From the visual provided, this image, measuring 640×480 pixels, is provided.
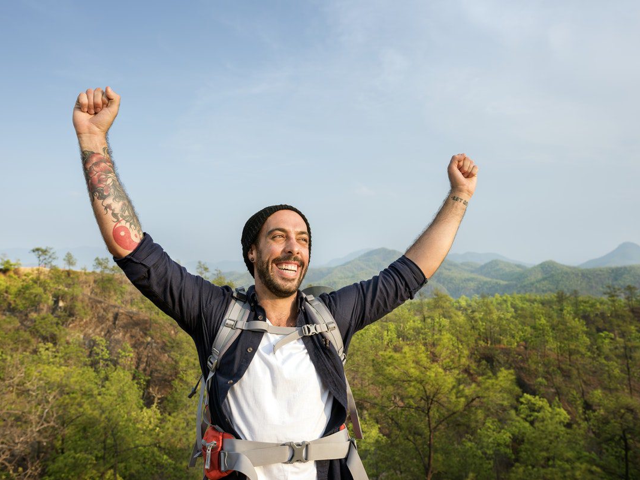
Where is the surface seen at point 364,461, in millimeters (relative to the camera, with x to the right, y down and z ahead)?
(2295, 11428, 21795)

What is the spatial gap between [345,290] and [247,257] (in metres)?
0.60

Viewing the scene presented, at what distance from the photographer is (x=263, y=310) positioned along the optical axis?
2111 millimetres

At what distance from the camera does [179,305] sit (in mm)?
1938

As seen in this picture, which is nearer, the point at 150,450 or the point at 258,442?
the point at 258,442

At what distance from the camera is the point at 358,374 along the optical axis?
27937mm

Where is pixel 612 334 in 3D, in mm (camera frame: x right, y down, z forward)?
(24632, 7986, 35660)

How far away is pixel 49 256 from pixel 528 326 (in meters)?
53.0

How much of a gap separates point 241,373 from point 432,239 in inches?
52.2

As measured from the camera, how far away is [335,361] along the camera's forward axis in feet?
6.78

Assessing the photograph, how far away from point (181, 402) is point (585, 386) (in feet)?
96.3

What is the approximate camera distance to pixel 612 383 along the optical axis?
87.9 ft

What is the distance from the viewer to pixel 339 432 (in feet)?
6.51

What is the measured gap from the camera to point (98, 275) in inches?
2246

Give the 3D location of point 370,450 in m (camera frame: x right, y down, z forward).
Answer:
(2.70, 11.24, 22.59)

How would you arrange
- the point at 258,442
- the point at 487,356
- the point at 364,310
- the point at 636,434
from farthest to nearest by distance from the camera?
the point at 487,356
the point at 636,434
the point at 364,310
the point at 258,442

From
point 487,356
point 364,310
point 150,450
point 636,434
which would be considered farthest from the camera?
point 487,356

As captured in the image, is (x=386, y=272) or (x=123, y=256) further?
(x=386, y=272)

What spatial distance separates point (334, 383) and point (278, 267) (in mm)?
628

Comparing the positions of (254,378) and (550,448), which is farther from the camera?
(550,448)

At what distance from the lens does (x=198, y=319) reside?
6.57ft

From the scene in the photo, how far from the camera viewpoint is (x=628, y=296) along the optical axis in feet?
174

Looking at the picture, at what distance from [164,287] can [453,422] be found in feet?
77.8
